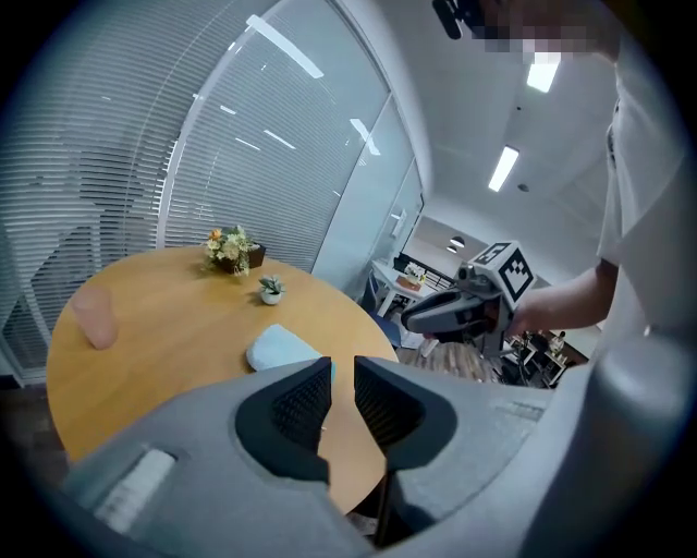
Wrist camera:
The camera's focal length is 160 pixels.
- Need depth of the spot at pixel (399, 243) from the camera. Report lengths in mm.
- Approx. 3423 mm
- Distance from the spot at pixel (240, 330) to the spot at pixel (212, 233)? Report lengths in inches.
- Approx. 12.5 in
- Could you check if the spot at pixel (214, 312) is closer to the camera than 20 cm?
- Nope
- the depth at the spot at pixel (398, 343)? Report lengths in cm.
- Approx. 136.4 cm
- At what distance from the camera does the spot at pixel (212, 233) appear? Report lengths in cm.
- Approx. 42.6 cm
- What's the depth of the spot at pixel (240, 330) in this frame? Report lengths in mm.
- Approx. 351 mm
